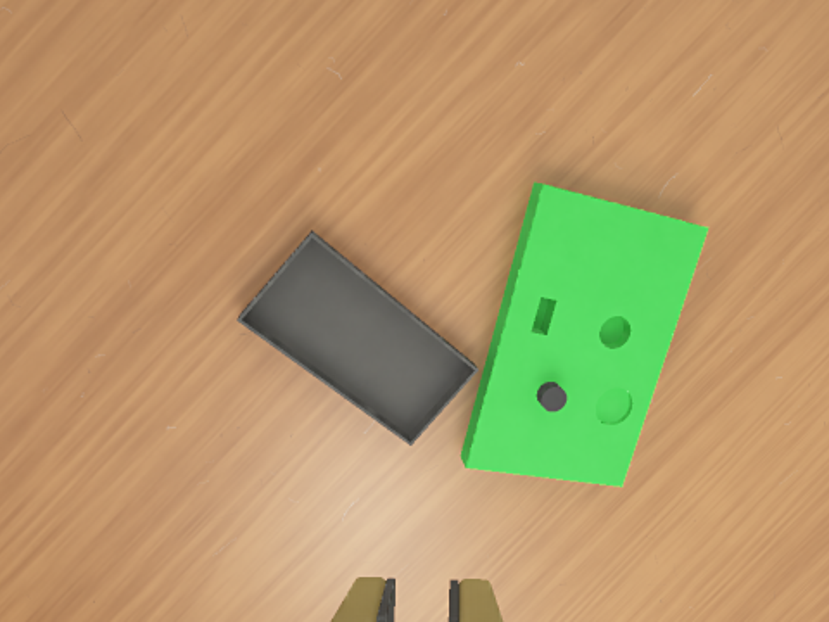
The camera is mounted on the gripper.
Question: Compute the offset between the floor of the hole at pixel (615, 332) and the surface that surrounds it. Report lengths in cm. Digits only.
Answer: 0.8

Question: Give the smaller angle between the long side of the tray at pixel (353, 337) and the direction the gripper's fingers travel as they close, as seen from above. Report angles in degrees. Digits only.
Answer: 41

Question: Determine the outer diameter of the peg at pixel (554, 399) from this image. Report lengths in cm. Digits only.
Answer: 1.4

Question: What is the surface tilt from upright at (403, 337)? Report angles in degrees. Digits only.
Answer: 90

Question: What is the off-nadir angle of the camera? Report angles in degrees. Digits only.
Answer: 17

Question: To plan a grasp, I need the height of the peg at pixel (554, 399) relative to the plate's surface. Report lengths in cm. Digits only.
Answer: 0.8

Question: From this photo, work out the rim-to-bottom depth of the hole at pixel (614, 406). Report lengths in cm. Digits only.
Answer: 0.3

